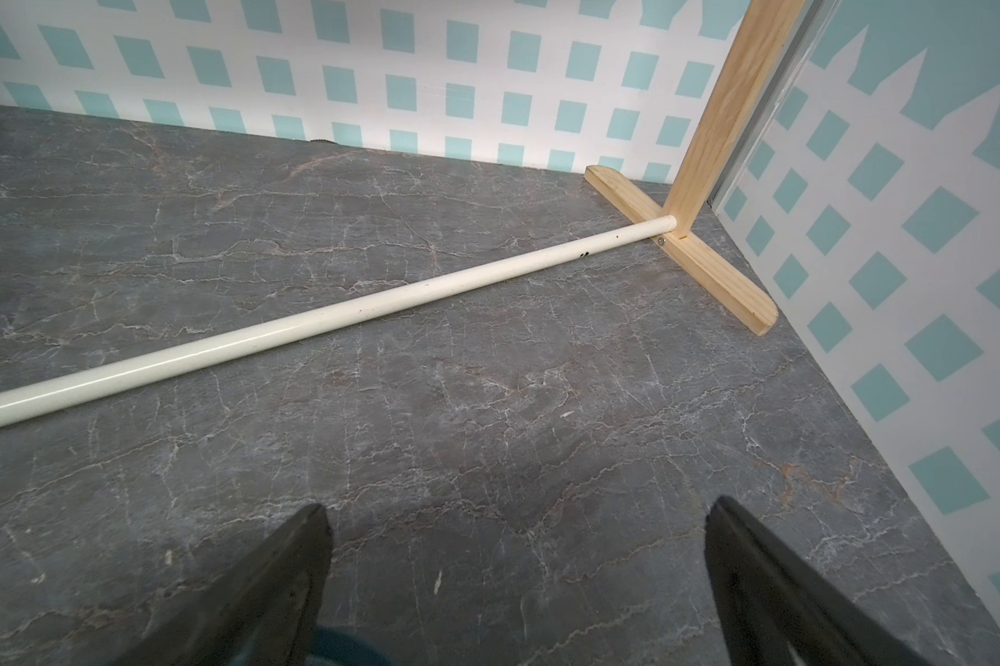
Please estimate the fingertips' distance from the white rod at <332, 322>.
18.8 cm.
